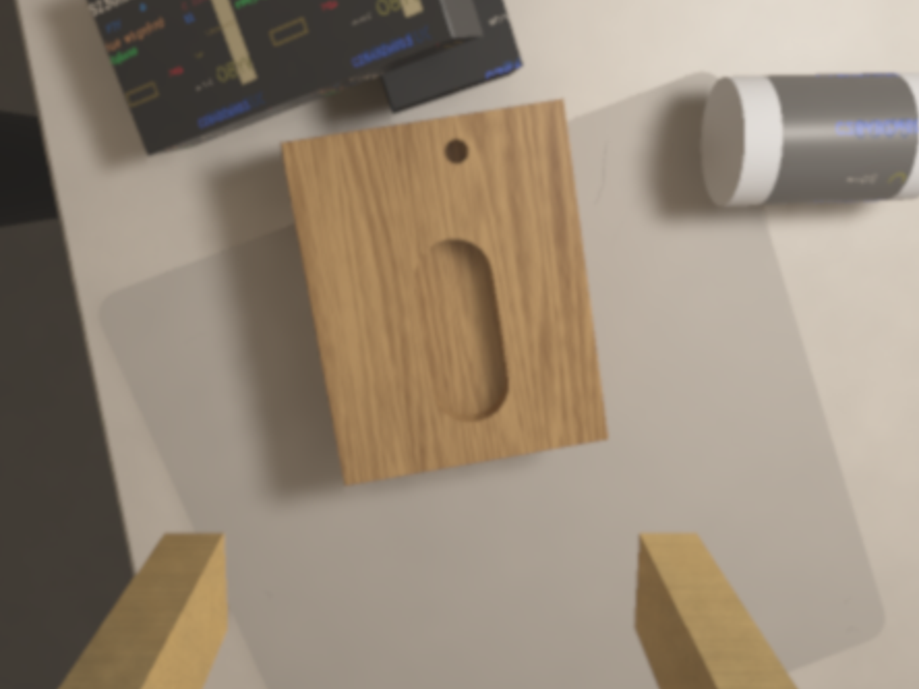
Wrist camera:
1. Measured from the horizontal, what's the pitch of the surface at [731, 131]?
90 deg.
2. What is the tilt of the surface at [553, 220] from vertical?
90 deg.
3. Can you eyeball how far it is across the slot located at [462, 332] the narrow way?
3.2 cm.
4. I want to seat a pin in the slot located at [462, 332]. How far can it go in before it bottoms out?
1.2 cm.
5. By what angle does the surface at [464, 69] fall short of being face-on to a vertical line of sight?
1 deg.
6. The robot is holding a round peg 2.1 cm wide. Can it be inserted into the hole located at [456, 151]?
No.
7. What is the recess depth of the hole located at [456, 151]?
1.2 cm.
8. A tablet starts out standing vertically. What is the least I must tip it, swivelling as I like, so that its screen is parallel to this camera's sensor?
79 deg.
